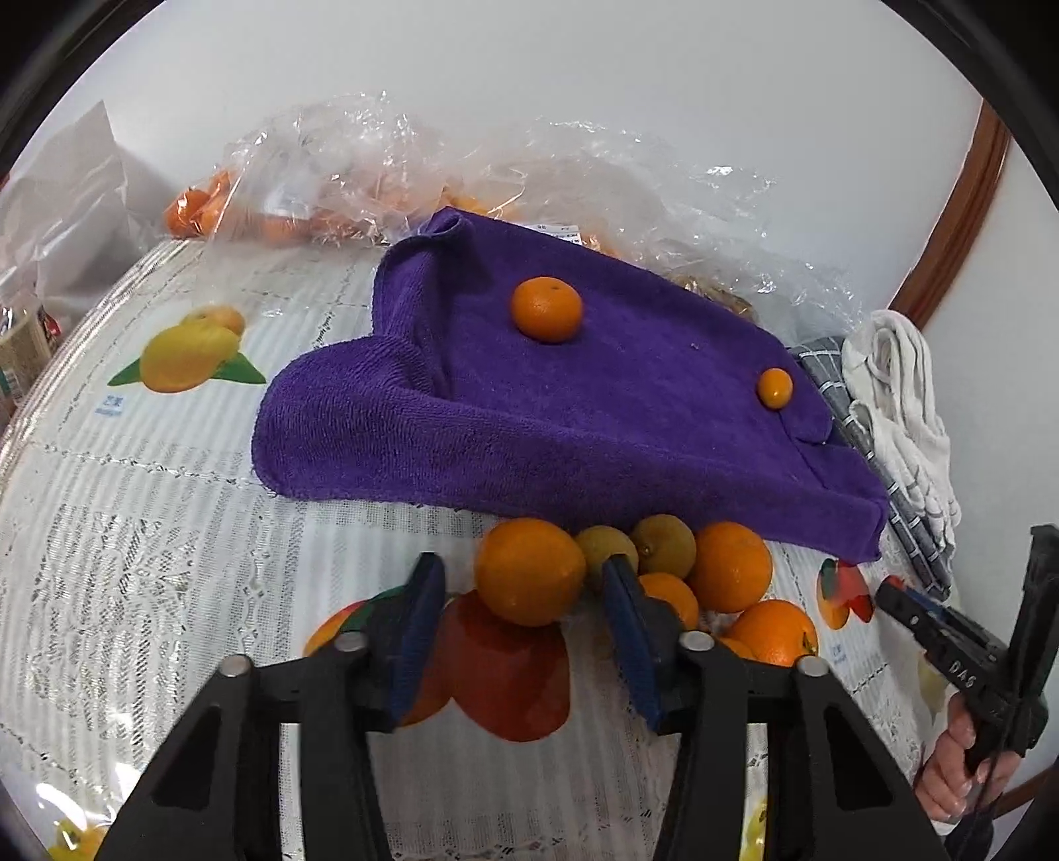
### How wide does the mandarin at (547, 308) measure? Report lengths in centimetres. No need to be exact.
It measures about 4 centimetres.

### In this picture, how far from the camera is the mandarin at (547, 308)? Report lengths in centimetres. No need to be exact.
21 centimetres, roughly.

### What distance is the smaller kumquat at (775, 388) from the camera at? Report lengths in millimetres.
Close to 278 millimetres.

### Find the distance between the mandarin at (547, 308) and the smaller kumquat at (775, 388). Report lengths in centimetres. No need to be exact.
roughly 20 centimetres

